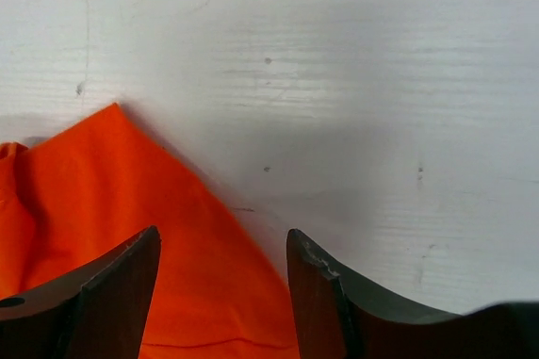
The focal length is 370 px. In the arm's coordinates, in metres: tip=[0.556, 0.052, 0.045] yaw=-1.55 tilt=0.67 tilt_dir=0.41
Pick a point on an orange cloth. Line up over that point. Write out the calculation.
Orange cloth: at (37, 212)
Spot straight below the gripper: (237, 219)
Error right in the picture ≈ -0.104 m
Error up in the picture ≈ -0.004 m
Picture right, in the arm's axes = (cos(yaw), sin(yaw)) = (cos(-1.55), sin(-1.55)) = (0.021, -1.000)
Picture up, in the arm's axes = (-sin(yaw), cos(yaw)) = (1.000, 0.021)
Move = error right · picture right + error up · picture up = -0.104 · (0.021, -1.000) + (-0.004) · (1.000, 0.021) = (-0.006, 0.104) m
Goal = tip + move = (0.556, 0.052) + (-0.006, 0.104) = (0.550, 0.156) m
Length of the move = √((-0.006)² + 0.104²) = 0.104 m
Lined up already (within 0.02 m)? 0.104 ≥ 0.02, so no
